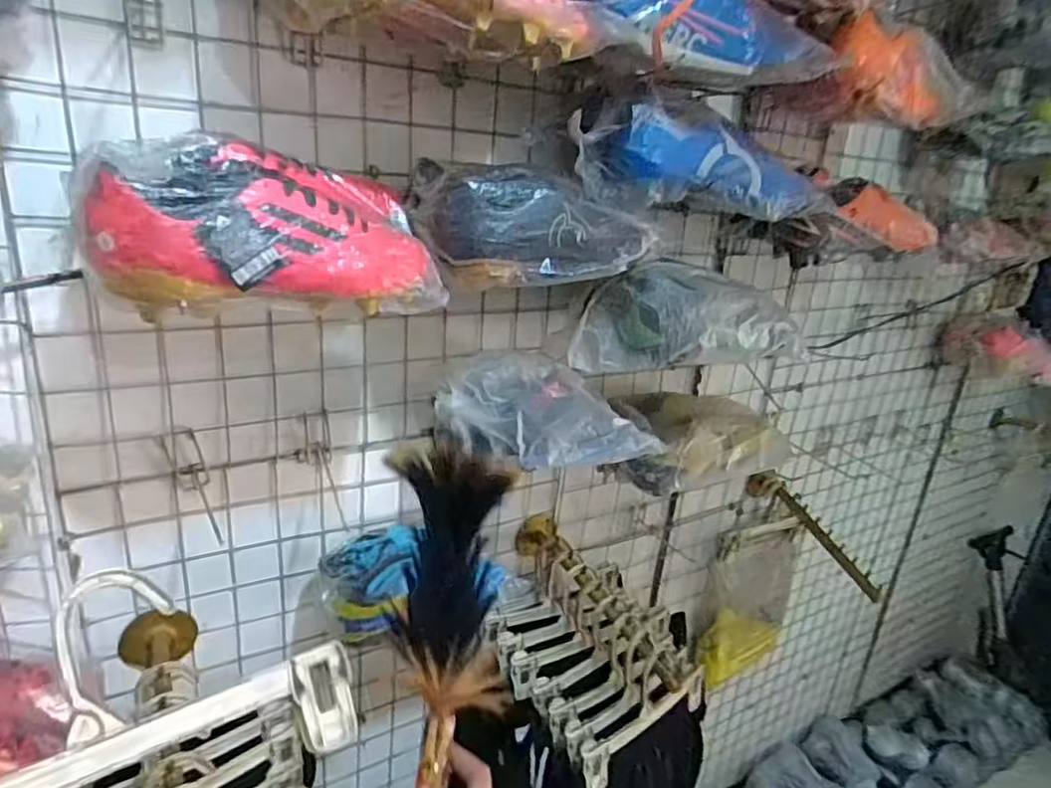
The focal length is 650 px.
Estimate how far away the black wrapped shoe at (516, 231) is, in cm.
65.0
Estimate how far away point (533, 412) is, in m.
0.685
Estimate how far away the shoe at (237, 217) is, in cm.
51.4
